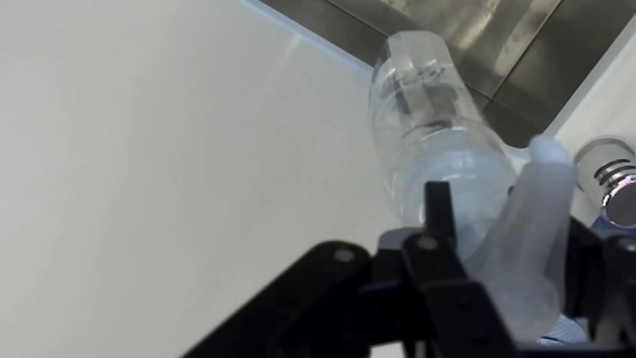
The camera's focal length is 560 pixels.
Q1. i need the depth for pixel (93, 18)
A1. About 38.2 centimetres

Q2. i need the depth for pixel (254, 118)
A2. About 40.0 centimetres

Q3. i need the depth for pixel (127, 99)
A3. About 40.5 centimetres

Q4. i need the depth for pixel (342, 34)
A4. About 53.1 centimetres

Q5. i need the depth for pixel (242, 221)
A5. About 43.9 centimetres

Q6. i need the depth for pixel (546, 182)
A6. About 13.2 centimetres

